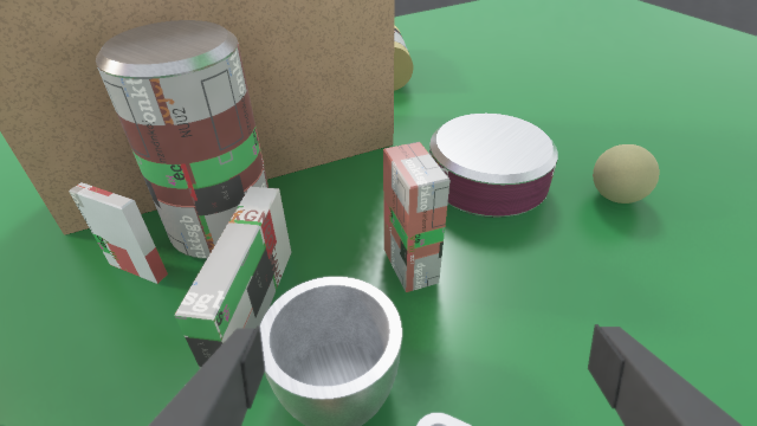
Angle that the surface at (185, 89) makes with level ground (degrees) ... 90
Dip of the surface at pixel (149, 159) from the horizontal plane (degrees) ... 90
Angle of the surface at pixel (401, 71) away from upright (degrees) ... 0
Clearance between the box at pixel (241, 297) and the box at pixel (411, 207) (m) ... 0.06
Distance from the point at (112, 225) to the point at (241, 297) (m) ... 0.09
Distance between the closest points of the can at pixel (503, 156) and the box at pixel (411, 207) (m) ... 0.04
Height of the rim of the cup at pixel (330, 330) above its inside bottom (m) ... 0.04
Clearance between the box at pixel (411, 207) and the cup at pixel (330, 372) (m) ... 0.04
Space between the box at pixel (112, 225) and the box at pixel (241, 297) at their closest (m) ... 0.05
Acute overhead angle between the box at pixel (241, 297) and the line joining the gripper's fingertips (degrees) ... 82
